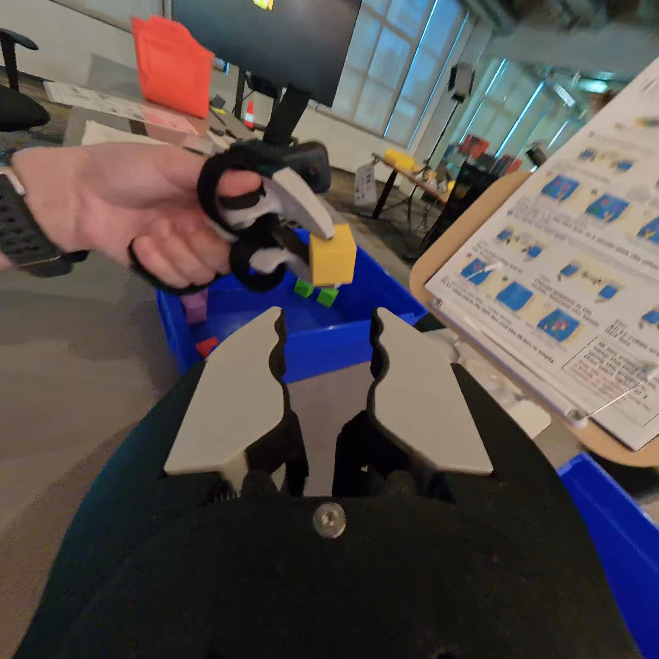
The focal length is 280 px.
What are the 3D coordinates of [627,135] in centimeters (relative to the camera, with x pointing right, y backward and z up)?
(37.6, -35.0, 24.6)

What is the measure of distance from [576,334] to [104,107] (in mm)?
1522

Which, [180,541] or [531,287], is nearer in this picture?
[180,541]

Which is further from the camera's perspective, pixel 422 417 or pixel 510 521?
pixel 422 417

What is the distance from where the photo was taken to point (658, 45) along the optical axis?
322.4cm

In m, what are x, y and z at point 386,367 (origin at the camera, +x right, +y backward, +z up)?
(0.019, -0.091, -0.013)

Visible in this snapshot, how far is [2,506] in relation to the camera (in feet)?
0.593

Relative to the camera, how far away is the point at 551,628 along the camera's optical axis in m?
0.039

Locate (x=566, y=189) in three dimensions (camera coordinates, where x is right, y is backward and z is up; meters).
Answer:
(0.305, -0.356, 0.181)

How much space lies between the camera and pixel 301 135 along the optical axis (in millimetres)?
4501

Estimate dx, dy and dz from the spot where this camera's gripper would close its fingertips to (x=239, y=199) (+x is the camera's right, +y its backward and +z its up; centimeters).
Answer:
(-5.6, -2.8, 7.3)

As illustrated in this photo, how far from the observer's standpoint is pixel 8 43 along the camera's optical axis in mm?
1286

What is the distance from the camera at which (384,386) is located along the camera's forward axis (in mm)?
83

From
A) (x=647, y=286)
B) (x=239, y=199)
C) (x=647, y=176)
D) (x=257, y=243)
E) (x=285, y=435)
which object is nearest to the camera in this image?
(x=285, y=435)

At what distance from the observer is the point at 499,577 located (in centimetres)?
4.3

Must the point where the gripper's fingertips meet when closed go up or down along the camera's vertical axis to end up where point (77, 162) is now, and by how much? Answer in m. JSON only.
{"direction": "up", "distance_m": 0.098}

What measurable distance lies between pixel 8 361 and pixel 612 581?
0.569m

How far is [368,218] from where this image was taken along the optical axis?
12.135 ft

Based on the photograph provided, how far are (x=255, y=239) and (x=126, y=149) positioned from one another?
0.303 ft

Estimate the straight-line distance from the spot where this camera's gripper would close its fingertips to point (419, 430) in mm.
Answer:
85

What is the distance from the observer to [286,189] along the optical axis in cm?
16.1

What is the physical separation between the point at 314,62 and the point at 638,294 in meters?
3.873

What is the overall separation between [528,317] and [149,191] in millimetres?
405

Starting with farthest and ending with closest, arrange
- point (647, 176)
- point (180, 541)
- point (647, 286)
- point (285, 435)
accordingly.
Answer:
1. point (647, 176)
2. point (647, 286)
3. point (285, 435)
4. point (180, 541)

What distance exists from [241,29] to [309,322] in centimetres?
355.7

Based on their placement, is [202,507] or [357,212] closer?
[202,507]

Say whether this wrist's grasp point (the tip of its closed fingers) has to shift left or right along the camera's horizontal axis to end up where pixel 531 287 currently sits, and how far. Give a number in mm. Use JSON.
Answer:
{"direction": "right", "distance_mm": 254}
